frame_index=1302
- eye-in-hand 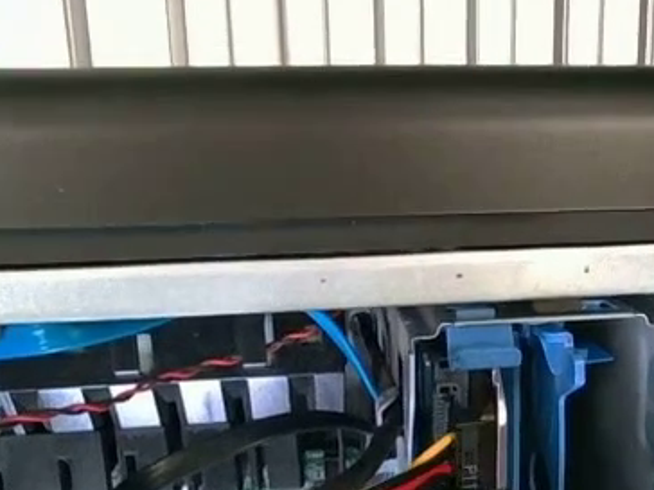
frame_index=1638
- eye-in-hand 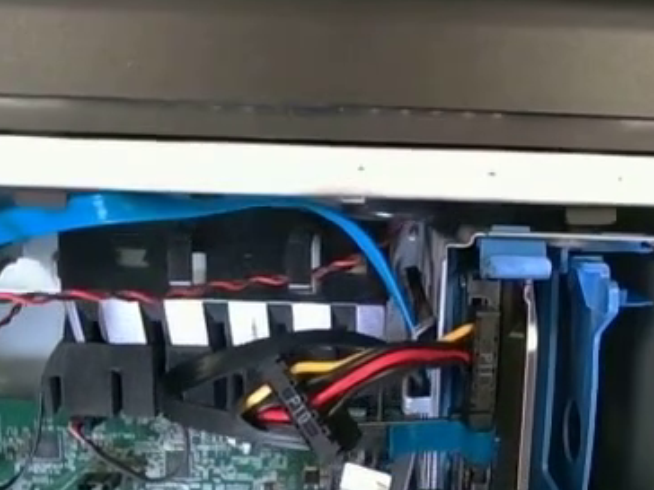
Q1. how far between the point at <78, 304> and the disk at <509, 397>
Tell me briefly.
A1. Close to 142 mm.

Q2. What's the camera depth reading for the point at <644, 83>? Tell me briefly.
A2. Maybe 146 mm.

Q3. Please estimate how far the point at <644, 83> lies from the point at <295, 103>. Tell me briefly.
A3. Just about 74 mm.

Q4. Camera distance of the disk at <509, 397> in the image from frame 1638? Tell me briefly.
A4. About 175 mm from the camera.

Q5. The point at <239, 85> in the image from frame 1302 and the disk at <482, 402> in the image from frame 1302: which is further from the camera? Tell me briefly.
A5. I think the disk at <482, 402> in the image from frame 1302.

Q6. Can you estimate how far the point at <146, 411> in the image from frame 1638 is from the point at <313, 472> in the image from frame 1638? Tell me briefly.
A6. Estimated: 104 mm.

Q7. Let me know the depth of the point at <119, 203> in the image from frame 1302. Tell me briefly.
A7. It's about 142 mm away.

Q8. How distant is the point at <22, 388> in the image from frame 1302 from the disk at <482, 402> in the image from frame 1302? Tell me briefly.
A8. About 137 mm.

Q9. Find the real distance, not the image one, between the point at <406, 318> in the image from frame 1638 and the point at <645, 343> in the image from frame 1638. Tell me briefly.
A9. It's about 75 mm.

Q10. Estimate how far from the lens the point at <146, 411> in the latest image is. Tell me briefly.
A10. Looks like 245 mm.

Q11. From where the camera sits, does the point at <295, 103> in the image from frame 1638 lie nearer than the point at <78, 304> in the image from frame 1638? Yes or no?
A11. yes

